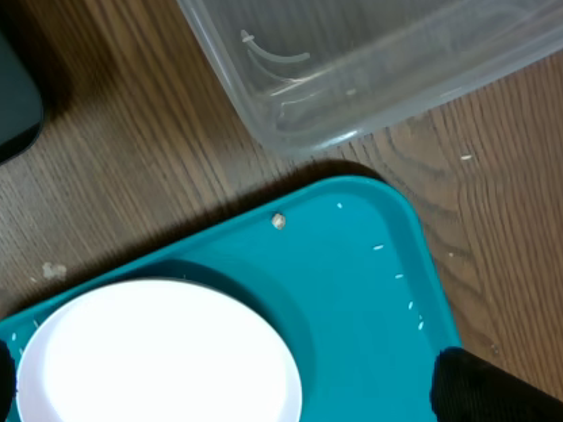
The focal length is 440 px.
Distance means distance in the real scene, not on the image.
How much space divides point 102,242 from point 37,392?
0.364 ft

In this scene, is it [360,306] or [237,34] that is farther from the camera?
[360,306]

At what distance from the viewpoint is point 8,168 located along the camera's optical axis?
0.782 feet

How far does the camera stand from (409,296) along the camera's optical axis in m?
0.30

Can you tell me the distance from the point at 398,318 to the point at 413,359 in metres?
0.04

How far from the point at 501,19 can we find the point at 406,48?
5.2cm

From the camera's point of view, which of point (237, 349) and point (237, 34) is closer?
point (237, 34)

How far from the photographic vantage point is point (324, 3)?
0.777ft

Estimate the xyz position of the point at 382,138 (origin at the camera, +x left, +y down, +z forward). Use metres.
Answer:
(-0.059, -0.043, 0.269)

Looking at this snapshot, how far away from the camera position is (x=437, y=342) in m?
0.32

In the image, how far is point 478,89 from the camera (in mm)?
269

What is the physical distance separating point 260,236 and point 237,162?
4.8cm

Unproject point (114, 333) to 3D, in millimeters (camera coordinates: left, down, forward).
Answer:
(109, 80, 274)

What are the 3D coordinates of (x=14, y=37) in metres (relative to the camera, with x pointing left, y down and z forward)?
(0.142, -0.093, 0.217)

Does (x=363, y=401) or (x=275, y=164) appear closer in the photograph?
(x=275, y=164)

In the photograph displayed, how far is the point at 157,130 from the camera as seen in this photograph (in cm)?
24.6

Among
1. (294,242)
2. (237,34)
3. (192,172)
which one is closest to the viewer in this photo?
(237,34)

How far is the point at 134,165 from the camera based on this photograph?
0.820 feet

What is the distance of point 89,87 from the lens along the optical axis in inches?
9.13

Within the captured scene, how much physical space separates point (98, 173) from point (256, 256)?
0.11m

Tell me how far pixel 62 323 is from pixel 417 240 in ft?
0.73

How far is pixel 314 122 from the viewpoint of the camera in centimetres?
25.3

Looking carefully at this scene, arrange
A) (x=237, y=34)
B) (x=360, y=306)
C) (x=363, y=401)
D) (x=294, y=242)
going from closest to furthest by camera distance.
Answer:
(x=237, y=34), (x=294, y=242), (x=360, y=306), (x=363, y=401)
